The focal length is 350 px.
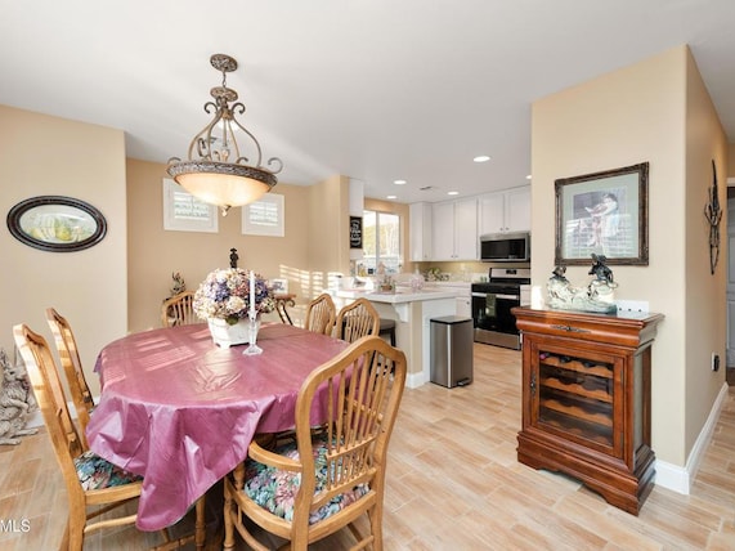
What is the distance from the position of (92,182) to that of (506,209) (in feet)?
17.6

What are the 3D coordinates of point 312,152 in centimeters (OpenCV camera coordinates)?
(-59, -130, 369)

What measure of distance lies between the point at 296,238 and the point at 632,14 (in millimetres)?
4175

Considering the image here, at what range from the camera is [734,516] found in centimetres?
185

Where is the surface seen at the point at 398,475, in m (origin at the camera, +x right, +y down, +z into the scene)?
(0.18, 1.20, 2.14)

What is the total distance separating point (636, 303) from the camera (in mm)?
2198

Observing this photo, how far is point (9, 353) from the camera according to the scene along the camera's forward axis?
257cm

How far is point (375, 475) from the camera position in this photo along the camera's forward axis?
1347 millimetres

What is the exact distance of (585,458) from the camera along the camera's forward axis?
2.03 meters

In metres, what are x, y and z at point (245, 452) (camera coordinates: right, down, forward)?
(-0.43, 0.62, 1.22)

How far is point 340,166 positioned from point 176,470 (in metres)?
3.67

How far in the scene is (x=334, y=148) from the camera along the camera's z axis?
3586 millimetres

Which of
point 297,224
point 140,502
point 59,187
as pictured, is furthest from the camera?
point 297,224

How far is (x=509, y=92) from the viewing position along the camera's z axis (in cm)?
252

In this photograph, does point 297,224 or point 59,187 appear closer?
point 59,187

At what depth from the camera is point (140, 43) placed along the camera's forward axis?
187cm

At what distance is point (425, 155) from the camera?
12.8ft

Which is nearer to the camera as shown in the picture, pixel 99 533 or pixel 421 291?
pixel 99 533

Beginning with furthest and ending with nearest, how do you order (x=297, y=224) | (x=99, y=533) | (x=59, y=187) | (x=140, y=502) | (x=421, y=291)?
1. (x=297, y=224)
2. (x=421, y=291)
3. (x=59, y=187)
4. (x=99, y=533)
5. (x=140, y=502)

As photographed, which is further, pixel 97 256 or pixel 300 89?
pixel 97 256

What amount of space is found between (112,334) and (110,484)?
2146 millimetres

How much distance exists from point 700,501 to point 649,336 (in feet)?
2.93

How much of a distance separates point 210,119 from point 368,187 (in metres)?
2.81
